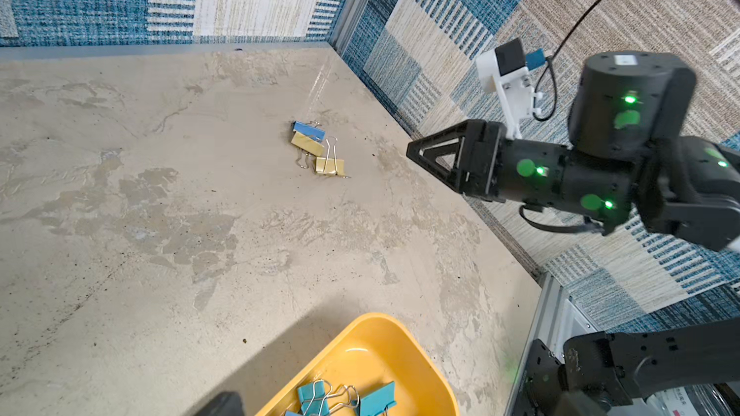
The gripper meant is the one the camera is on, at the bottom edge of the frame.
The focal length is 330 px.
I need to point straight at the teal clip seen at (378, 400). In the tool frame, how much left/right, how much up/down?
left 2.9 cm and down 24.9 cm
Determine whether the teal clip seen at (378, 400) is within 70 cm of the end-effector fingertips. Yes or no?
yes
